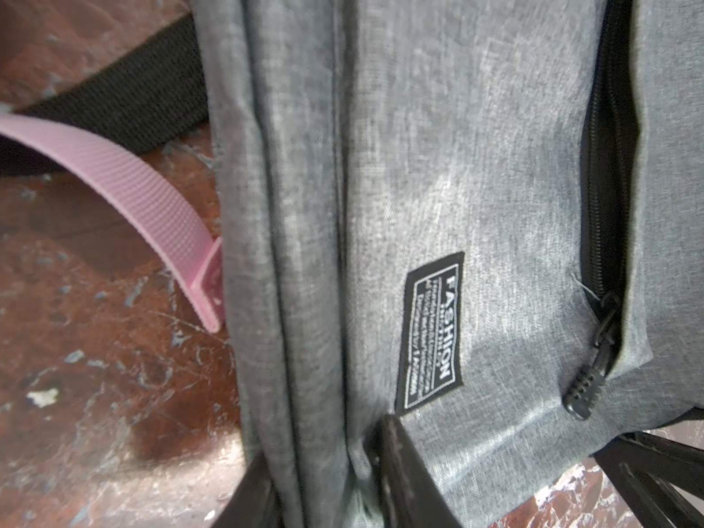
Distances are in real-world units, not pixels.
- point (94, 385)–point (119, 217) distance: 0.048 m
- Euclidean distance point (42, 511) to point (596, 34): 0.248 m
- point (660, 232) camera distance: 0.157 m
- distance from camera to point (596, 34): 0.124 m
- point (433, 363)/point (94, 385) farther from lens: point (433, 363)
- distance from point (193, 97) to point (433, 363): 0.117 m
